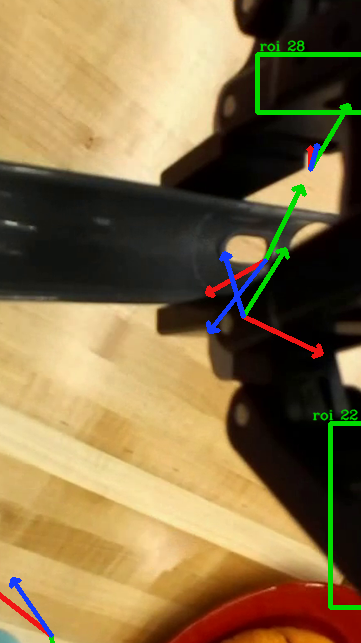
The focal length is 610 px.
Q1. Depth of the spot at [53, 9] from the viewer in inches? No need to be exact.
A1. 12 inches.

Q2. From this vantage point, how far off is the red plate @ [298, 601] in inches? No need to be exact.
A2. 17 inches.

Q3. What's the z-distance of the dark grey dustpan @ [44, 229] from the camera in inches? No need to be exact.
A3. 6 inches.

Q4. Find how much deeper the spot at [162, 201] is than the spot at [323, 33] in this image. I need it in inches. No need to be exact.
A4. 2 inches.

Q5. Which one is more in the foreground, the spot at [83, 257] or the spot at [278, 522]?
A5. The spot at [83, 257].

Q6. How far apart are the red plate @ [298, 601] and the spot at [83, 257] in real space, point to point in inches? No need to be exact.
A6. 15 inches.

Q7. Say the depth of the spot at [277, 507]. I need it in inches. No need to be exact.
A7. 17 inches.

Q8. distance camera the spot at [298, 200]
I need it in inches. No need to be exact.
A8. 15 inches.

